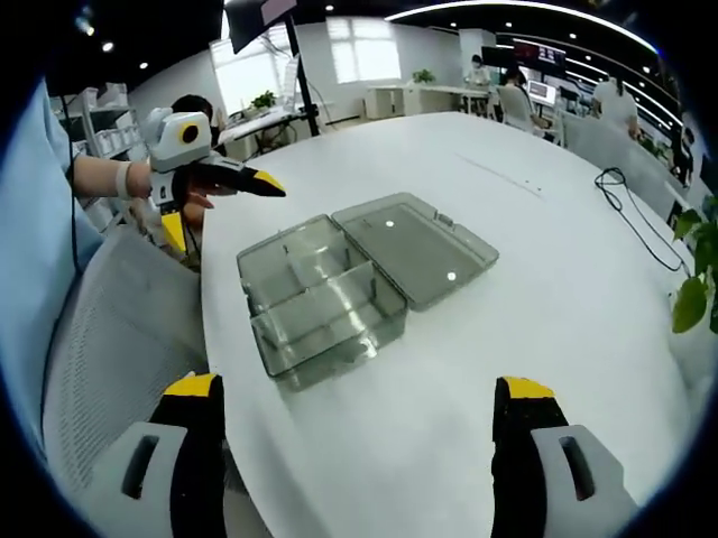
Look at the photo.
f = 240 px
depth at pixel 527,340:
17.4 centimeters
depth at pixel 370,75:
355.8 centimeters
depth at pixel 293,248:
27.2 centimeters
depth at pixel 431,110:
293.5 centimeters
depth at pixel 416,234:
25.4 centimeters
